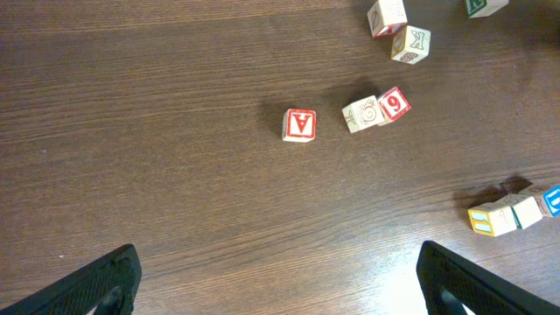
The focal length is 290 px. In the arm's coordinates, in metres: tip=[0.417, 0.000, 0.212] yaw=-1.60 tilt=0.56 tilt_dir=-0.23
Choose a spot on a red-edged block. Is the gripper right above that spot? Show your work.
Red-edged block: pixel (300, 118)
Where the gripper would land: (253, 207)
Offset right in the image: about 0.045 m
Offset up in the image: about 0.093 m
Image right, in the arm's axes = (cos(yaw), sin(yaw)) = (cos(-1.60), sin(-1.60)) = (-0.029, -1.000)
Image up, in the arm's axes = (-sin(yaw), cos(yaw)) = (1.000, -0.029)
Move = offset right * image right + offset up * image up = 0.045 * (-0.029, -1.000) + 0.093 * (1.000, -0.029) = (0.092, -0.048) m
New position = tip + move = (0.417, 0.000) + (0.092, -0.048) = (0.509, -0.048) m
Length of the move = sqrt(0.092^2 + (-0.048)^2) = 0.104 m
Lined up (within 0.02 m)? 0.104 >= 0.02, so no
